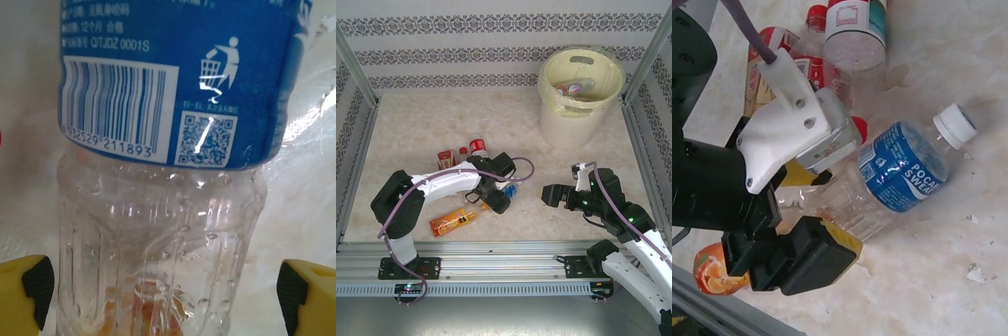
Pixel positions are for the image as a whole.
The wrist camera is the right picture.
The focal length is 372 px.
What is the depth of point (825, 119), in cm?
20.6
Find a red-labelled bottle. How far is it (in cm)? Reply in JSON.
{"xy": [857, 13], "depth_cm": 35.6}
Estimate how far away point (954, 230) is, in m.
0.302
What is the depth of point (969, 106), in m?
0.319
